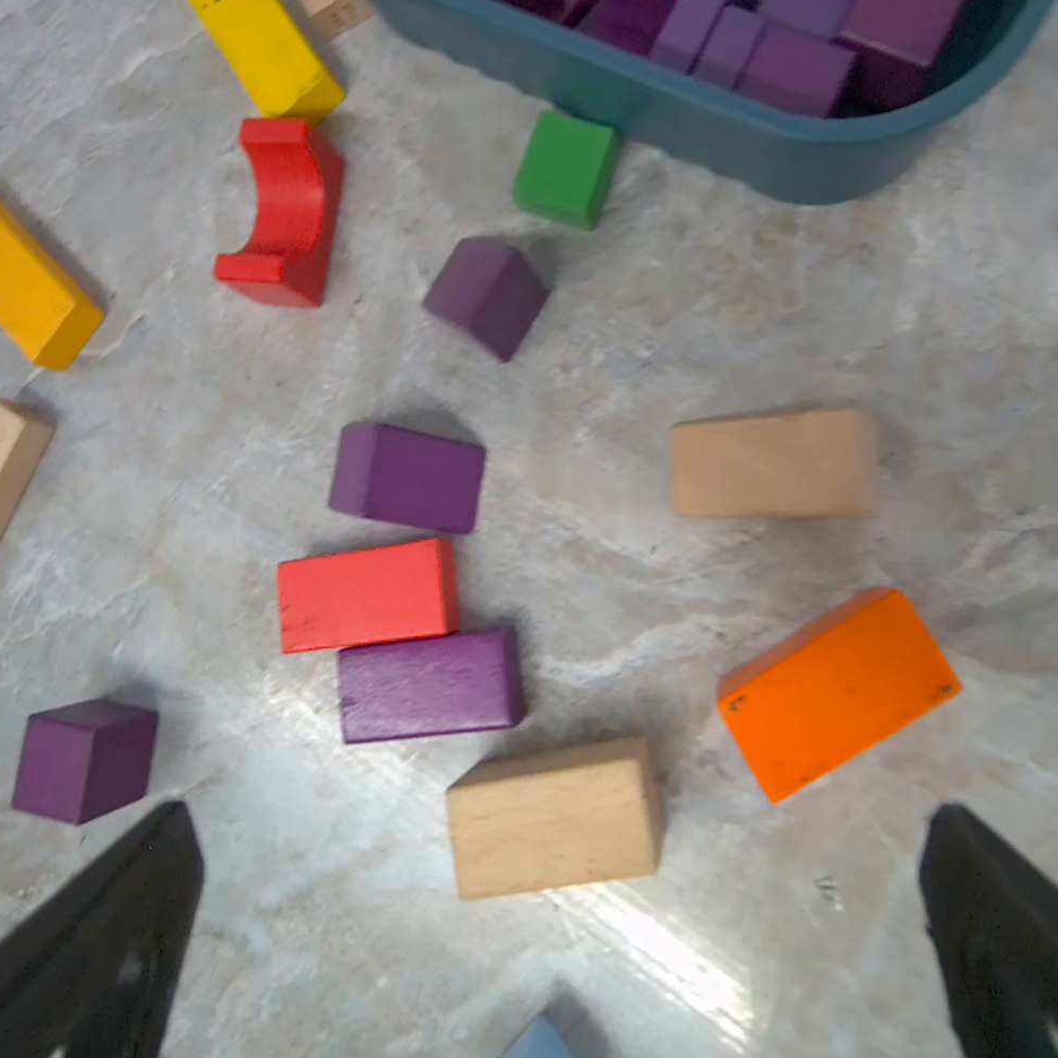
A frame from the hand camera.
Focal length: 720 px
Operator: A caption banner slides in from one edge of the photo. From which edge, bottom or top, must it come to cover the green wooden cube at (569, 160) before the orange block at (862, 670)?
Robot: top
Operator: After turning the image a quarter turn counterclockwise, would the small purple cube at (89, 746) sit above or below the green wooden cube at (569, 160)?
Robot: below
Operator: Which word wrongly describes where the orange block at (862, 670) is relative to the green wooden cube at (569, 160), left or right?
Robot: left
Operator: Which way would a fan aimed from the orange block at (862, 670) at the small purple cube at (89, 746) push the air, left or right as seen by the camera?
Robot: left
